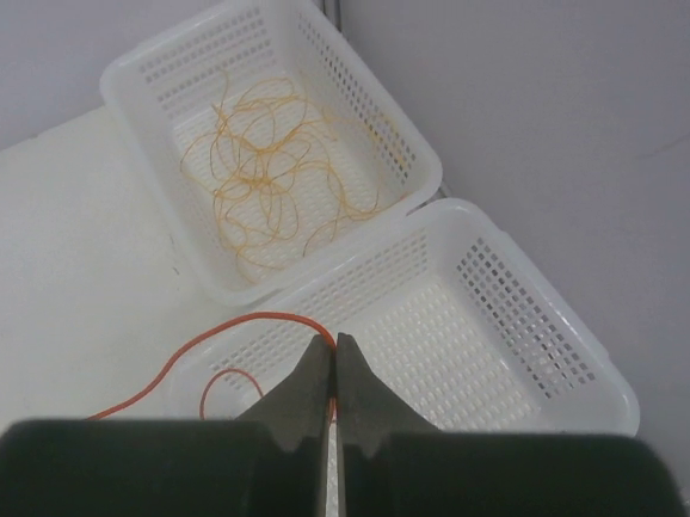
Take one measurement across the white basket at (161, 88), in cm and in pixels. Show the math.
Actual span ≈ 26.5 cm
Opposite edges: (158, 199), (374, 77)
Span in the image = √((374 − 158)² + (199 − 77)²) = 248 px
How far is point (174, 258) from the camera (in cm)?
56.4
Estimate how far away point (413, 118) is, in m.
0.603
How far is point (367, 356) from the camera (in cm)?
50.5
